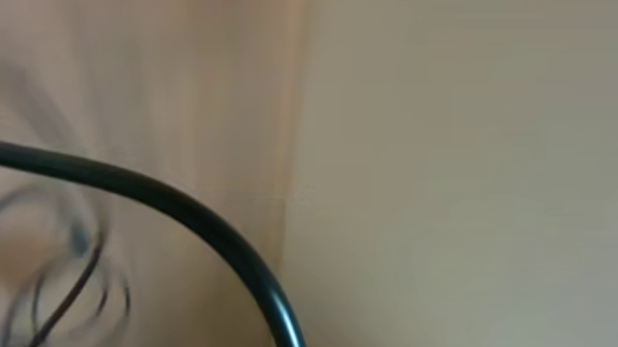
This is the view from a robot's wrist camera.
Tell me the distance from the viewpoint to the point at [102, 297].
Around 576 millimetres.
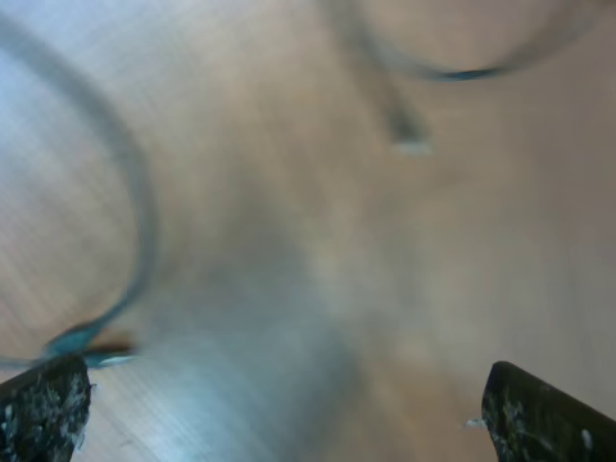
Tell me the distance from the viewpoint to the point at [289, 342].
Around 265 millimetres.
